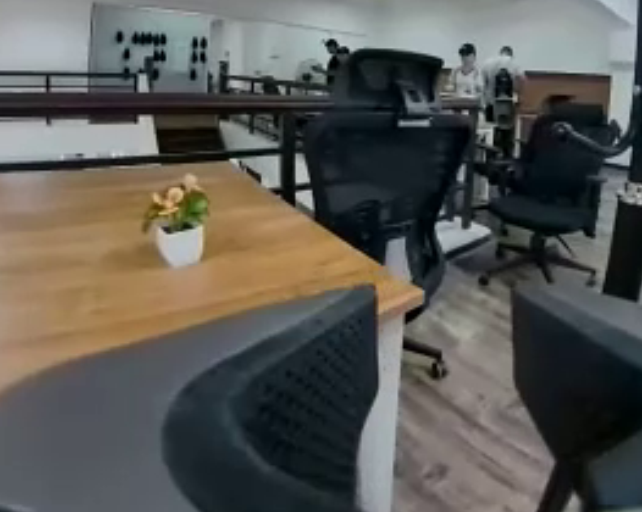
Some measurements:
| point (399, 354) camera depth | 678 mm. |
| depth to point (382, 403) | 731 mm. |
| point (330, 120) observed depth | 847 mm. |
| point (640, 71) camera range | 256 mm. |
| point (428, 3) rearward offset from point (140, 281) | 3994 mm. |
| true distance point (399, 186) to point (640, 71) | 770 mm. |
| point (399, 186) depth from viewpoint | 1016 mm. |
